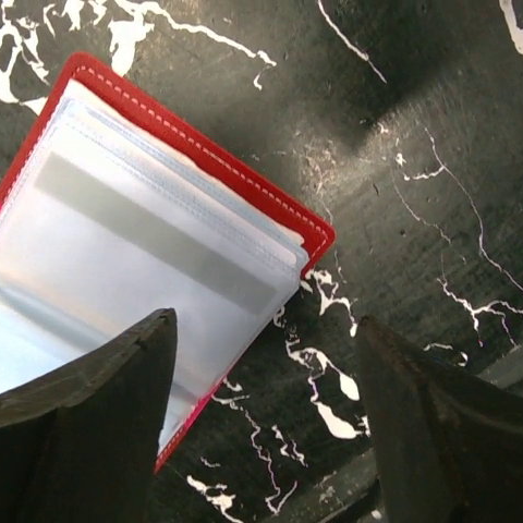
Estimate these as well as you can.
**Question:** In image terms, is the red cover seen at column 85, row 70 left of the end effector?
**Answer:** Yes

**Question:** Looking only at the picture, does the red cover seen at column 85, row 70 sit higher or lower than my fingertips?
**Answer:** Higher

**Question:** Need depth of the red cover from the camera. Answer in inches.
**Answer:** 5.7

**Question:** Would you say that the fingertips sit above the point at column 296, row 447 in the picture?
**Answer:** Yes

